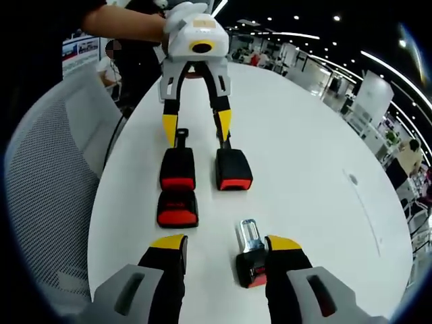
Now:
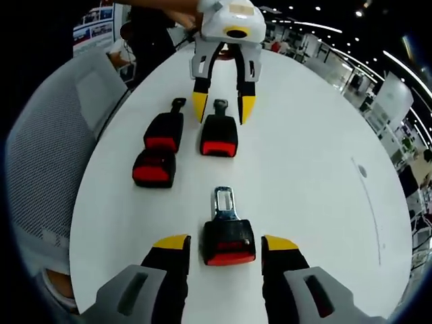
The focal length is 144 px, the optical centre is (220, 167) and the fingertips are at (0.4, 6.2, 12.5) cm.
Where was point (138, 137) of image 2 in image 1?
[148, 174]
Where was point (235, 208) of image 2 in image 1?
[260, 236]
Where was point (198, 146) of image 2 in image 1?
[214, 182]
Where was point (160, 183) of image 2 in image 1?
[188, 225]
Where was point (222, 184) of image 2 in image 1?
[245, 217]
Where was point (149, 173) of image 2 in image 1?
[176, 217]
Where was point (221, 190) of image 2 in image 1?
[246, 222]
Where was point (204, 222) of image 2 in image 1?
[234, 255]
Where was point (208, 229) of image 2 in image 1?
[239, 261]
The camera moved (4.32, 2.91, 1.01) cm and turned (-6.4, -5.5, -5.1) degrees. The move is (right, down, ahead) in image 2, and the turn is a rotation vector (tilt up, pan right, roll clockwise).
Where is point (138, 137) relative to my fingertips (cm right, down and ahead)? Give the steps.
Same point in image 1: (148, 174)
Lens distortion: too large to triangulate
Depth by eye ≈ 21.7 cm
Right of the camera ≈ -14.2 cm
Down from the camera ≈ -5.3 cm
From the fingertips = (right, down, depth) − fingertips = (-14.2, -5.3, 21.7) − (0.4, 6.2, 12.5) = (-14.6, -11.5, 9.2) cm
Between the fingers? no
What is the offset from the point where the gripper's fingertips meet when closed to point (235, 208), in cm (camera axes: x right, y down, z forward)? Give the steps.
Same point in image 1: (260, 236)
Lens distortion: too large to triangulate
Depth by eye ≈ 17.0 cm
Right of the camera ≈ 1.9 cm
Down from the camera ≈ 5.0 cm
From the fingertips = (right, down, depth) − fingertips = (1.9, 5.0, 17.0) − (0.4, 6.2, 12.5) = (1.5, -1.2, 4.5) cm
Between the fingers? no
